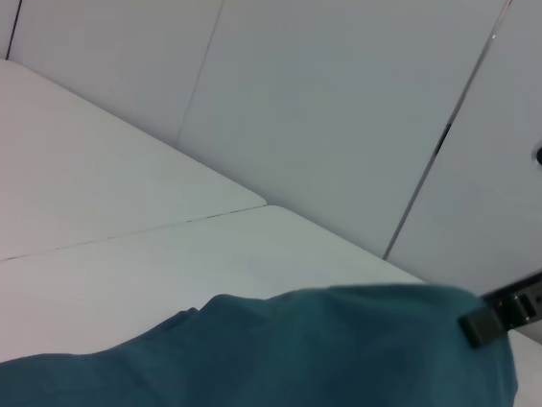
(1) What's the camera's distance to the spot at (360, 263)?
a. 1.631 meters
b. 0.775 meters
c. 3.432 meters
Solution: b
(2) Compare the spot at (138, 227) with the spot at (311, 105): which one is closer to the camera?
a. the spot at (138, 227)
b. the spot at (311, 105)
Solution: a
(3) What's nearer the camera in this picture, the spot at (173, 275) or the shirt at (278, 373)?
a. the spot at (173, 275)
b. the shirt at (278, 373)
Solution: b
(4) From where the camera is, is the spot at (36, 139) the more distant one compared to the spot at (223, 392)?
a. Yes
b. No
Solution: a
(5) Need depth of the spot at (191, 214) from the camera.
a. 0.706 meters
b. 1.203 meters
c. 0.414 meters
Solution: a
(6) For the log: distance between the shirt at (278, 373) and the spot at (191, 214)?
a. 0.350 meters
b. 0.163 meters
Solution: a
(7) The spot at (138, 227) is how far from the spot at (36, 139)?
a. 0.764 meters
b. 0.130 meters
c. 0.235 meters
d. 0.424 meters
Solution: c
